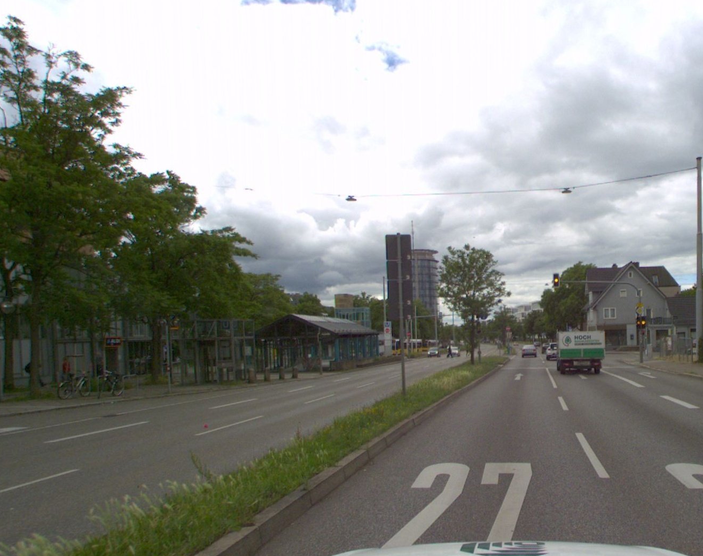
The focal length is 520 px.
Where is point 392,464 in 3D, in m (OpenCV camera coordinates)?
(0.54, 2.35, 6.56)

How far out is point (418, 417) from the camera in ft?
32.8

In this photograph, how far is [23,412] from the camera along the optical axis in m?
20.1

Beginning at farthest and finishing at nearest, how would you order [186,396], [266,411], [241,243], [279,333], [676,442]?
[279,333] → [241,243] → [186,396] → [266,411] → [676,442]

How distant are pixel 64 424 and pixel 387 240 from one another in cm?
1049

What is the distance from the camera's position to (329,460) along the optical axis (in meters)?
6.15

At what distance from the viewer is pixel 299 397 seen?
19.7 m

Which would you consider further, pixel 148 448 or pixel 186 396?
pixel 186 396

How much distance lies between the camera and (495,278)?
3132 cm

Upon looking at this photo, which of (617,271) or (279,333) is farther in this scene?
(617,271)

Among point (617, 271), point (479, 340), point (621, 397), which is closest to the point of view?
point (621, 397)

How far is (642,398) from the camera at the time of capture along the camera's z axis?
40.1 feet

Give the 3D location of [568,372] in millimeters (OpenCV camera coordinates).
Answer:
(10164, 4252, 22536)

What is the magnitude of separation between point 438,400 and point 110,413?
38.7ft

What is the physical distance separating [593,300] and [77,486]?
71.5m

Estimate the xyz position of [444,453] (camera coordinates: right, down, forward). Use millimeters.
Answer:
(1318, 2434, 7099)

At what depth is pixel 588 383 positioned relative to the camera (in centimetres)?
1752

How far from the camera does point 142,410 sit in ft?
65.7

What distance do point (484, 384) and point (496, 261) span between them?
41.9 ft

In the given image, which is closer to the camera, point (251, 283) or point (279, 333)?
point (279, 333)

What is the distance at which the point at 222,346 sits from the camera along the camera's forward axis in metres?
30.4

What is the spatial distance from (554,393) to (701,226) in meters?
18.6

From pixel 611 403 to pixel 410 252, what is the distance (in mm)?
6202
